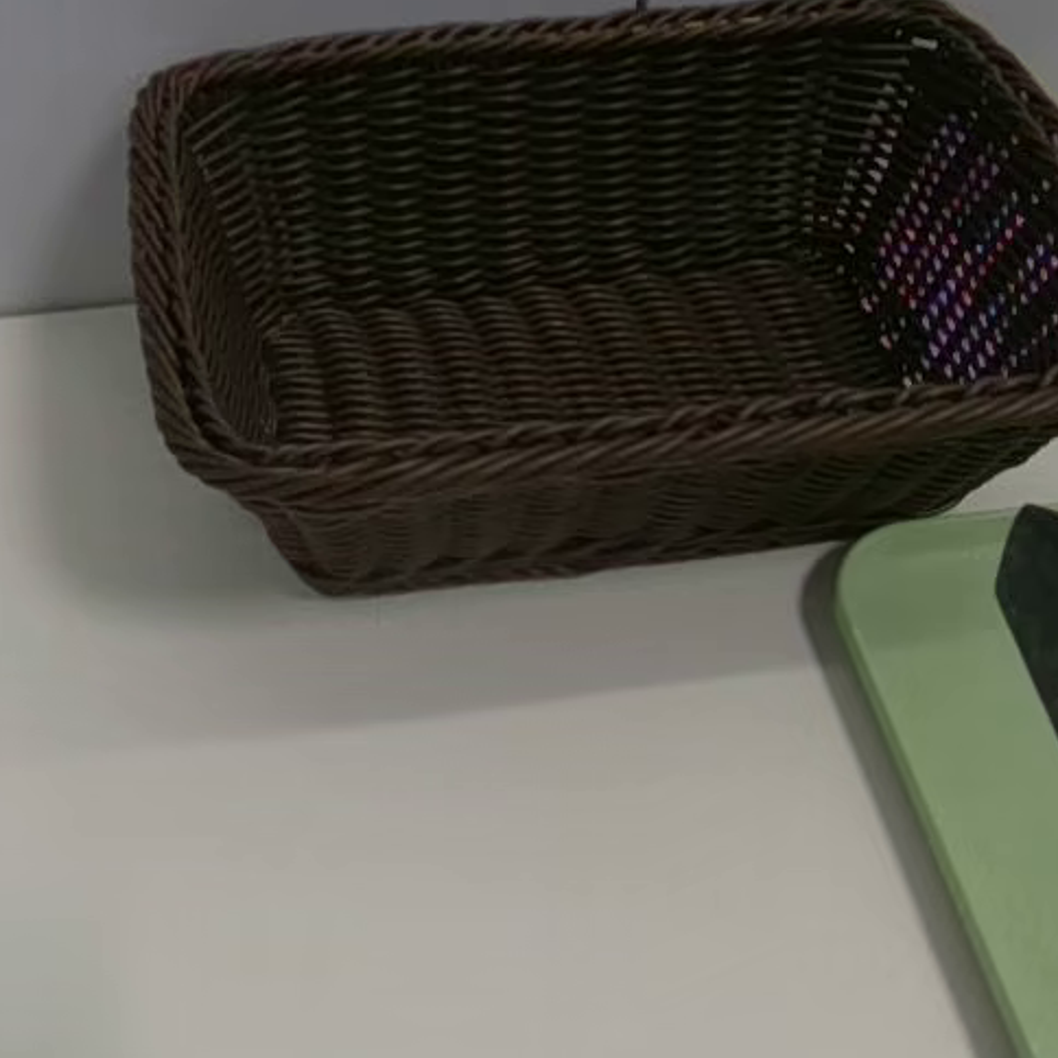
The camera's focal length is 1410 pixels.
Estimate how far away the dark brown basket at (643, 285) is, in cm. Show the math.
Actual size ~ 19.4 cm
Edge pixels: (633, 11), (685, 557)
Size in the image = sqrt((685 - 633)**2 + (557 - 11)**2) = 548 px
Depth = focal length * actual size / size in the image = 1410 * 19.4 / 548 = 49.9 cm
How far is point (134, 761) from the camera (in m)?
0.43
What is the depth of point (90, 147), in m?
0.51
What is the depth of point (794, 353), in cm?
52.4
